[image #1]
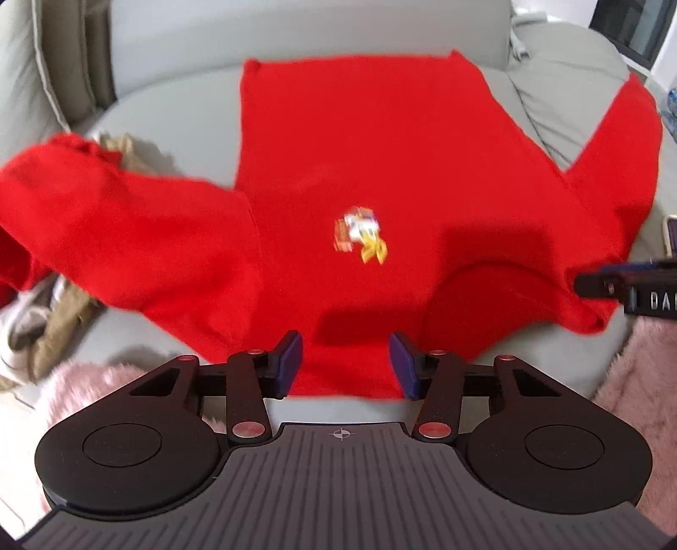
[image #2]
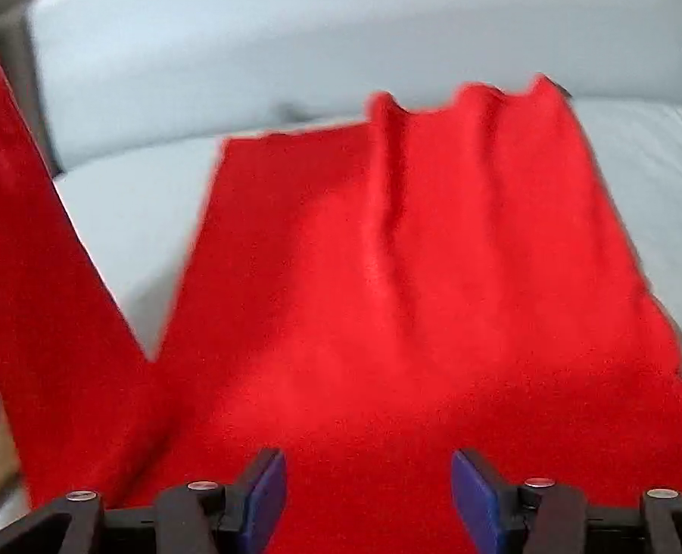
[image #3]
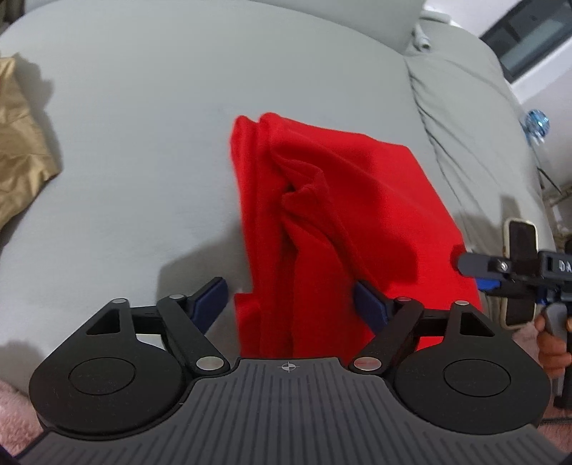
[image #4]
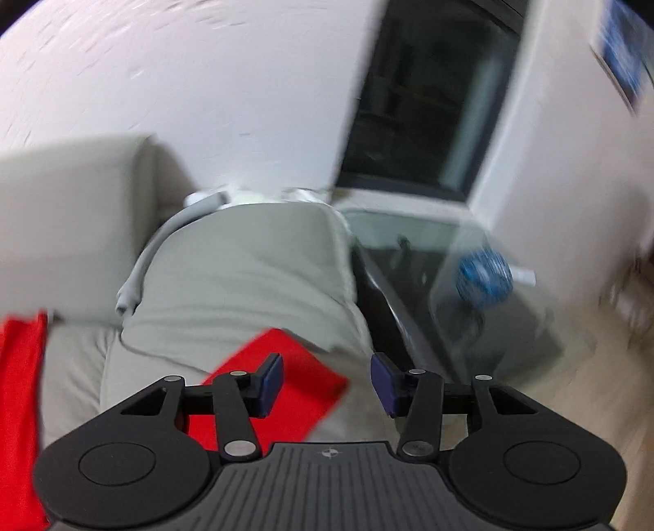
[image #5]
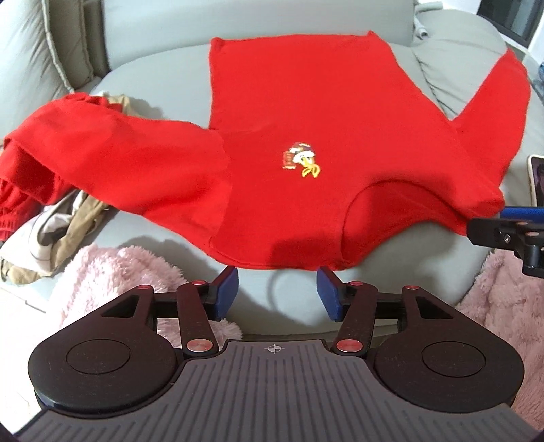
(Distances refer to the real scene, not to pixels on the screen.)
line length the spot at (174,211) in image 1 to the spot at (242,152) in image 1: 150 mm.
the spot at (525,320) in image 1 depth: 207 mm.
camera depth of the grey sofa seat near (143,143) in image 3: 186 mm.
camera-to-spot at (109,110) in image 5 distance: 266 mm.
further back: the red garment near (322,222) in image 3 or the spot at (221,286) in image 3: The red garment near (322,222) in image 3.
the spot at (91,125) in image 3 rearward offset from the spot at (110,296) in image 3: 43 mm.
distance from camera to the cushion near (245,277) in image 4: 322 mm.
